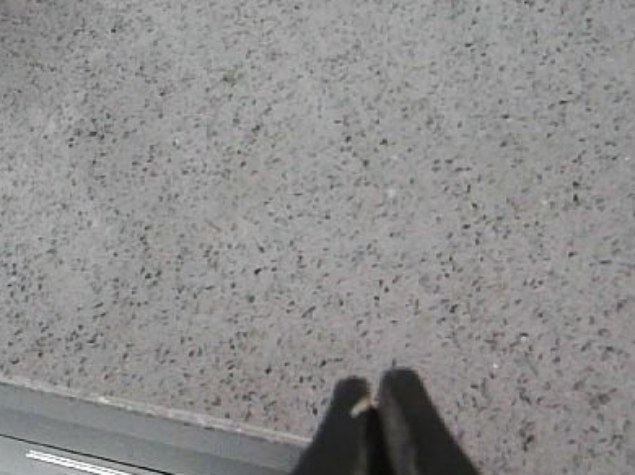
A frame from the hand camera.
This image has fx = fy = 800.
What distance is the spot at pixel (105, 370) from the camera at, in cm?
28.5cm from the camera.
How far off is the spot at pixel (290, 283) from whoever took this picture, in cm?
The spot at pixel (290, 283) sits about 27.7cm away.
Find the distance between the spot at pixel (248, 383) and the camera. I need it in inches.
Its depth is about 10.3in.
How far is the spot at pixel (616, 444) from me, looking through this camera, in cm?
21.0cm.
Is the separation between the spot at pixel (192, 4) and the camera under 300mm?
Nope.
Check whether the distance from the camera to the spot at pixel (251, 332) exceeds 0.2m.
Yep.
